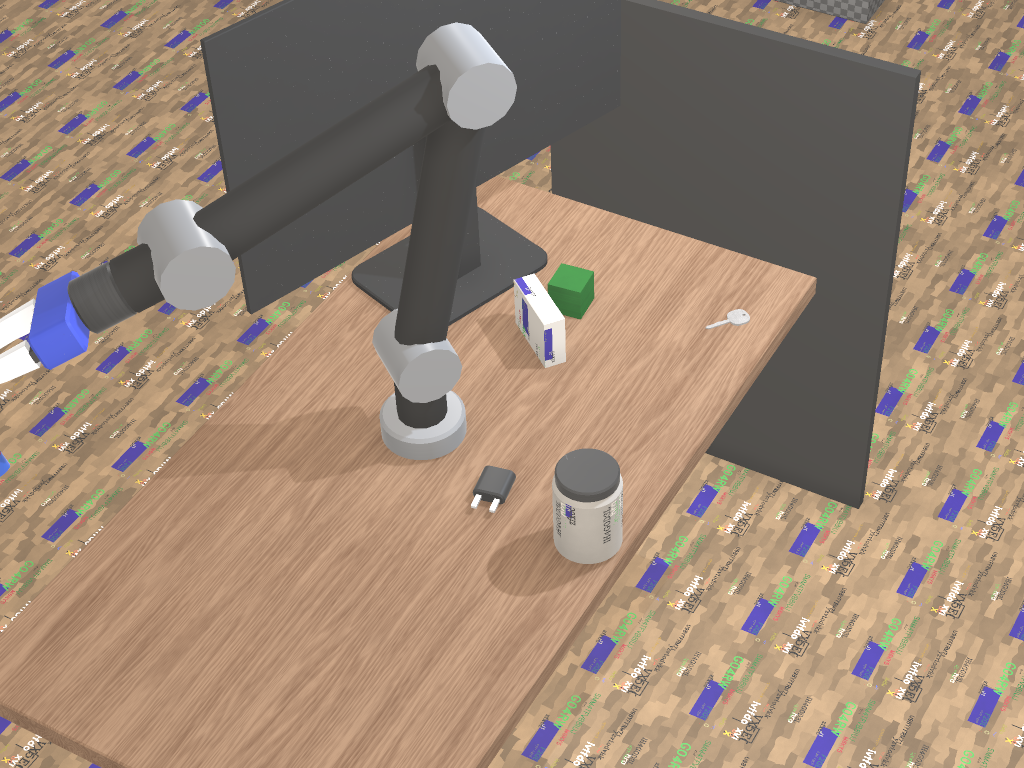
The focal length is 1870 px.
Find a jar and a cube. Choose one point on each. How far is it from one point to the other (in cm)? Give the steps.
Jar: pixel (587, 506), depth ~ 200.0 cm
Cube: pixel (572, 290), depth ~ 234.2 cm
Offset across the image ~ 24.8 cm
Depth offset = 234.2 - 200.0 = 34.2 cm
Straight-line distance = sqrt(offset across the image**2 + depth offset**2) = sqrt(24.8**2 + 34.2**2) = 42.2 cm
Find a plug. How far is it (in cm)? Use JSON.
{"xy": [493, 486], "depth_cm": 213.6}
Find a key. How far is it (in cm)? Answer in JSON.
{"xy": [733, 318], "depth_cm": 235.6}
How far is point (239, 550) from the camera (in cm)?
210.2
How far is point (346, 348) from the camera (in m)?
2.345
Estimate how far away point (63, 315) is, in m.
1.826
